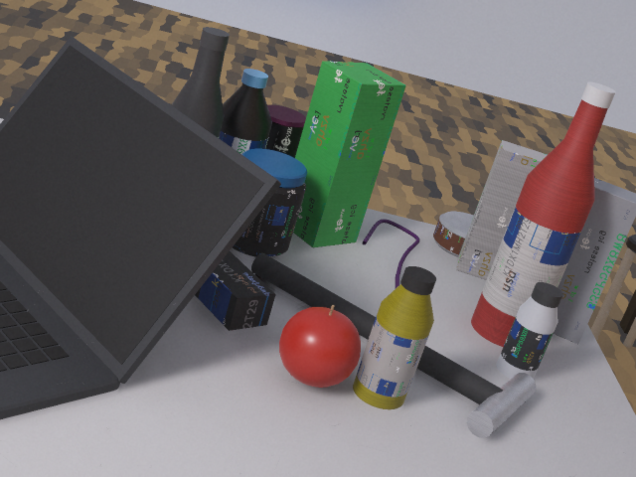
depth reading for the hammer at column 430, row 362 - 98.2 cm
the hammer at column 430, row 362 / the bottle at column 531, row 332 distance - 11.5 cm
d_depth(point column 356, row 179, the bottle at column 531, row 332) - 17.0 cm
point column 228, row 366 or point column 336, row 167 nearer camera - point column 228, row 366
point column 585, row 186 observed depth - 102.6 cm
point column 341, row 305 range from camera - 103.1 cm
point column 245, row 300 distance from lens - 96.2 cm
